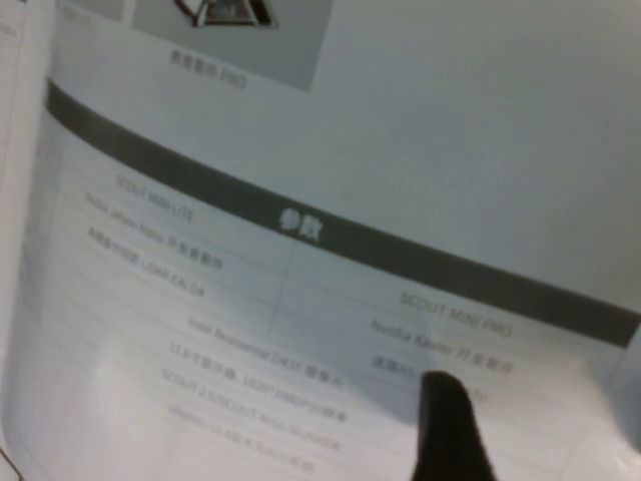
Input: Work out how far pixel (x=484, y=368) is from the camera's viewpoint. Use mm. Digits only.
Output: 128
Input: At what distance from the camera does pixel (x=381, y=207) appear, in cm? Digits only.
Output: 12.8
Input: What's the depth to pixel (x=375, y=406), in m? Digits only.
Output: 0.138
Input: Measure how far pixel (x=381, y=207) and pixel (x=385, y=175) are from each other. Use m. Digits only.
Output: 0.007
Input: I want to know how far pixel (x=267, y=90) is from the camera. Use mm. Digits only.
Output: 134
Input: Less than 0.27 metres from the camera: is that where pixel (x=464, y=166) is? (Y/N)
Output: Y
